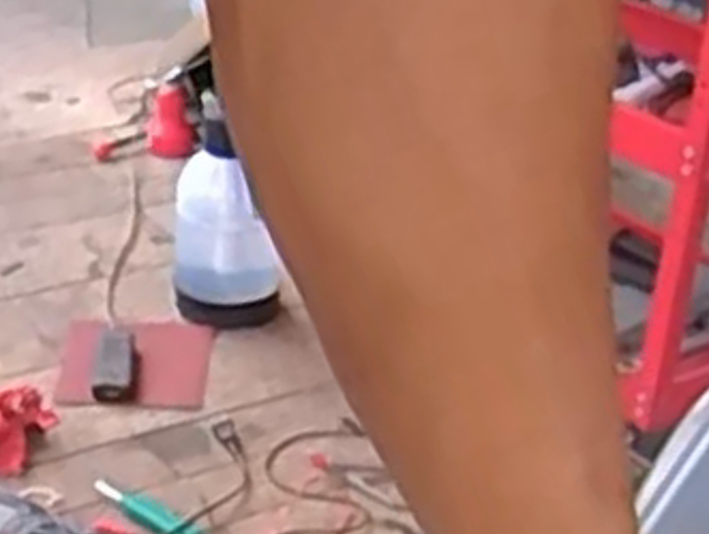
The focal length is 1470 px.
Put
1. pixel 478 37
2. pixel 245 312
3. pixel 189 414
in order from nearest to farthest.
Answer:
pixel 478 37 < pixel 189 414 < pixel 245 312

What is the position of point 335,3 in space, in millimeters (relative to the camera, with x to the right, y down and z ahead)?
(-4, -50, 282)

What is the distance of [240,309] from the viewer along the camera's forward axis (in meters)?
1.961

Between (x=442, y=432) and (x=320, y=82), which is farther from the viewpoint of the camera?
(x=442, y=432)

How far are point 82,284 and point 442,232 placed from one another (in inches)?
68.44

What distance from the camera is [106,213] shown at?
2188 mm

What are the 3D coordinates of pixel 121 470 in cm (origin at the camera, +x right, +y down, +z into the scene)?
(-25.5, 22.3, 160.0)

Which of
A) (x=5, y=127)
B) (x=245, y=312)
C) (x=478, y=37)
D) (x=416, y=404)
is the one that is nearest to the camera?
(x=478, y=37)

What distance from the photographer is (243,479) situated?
5.275ft

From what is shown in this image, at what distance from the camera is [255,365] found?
5.949ft

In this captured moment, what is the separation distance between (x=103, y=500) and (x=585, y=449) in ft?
4.187

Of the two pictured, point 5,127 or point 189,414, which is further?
point 5,127

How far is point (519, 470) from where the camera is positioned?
1.052 ft

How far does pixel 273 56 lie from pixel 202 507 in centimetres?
130.5

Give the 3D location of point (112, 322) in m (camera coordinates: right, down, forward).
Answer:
(-0.312, 0.072, 1.890)

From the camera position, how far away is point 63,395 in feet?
5.710

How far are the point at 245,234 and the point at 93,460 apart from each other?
1.318 ft

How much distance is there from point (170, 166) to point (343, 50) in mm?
2068

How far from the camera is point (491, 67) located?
0.284 metres

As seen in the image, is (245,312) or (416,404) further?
(245,312)

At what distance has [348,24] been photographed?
28.3 cm

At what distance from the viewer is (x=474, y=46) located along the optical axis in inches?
11.15

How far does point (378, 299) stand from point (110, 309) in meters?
1.649
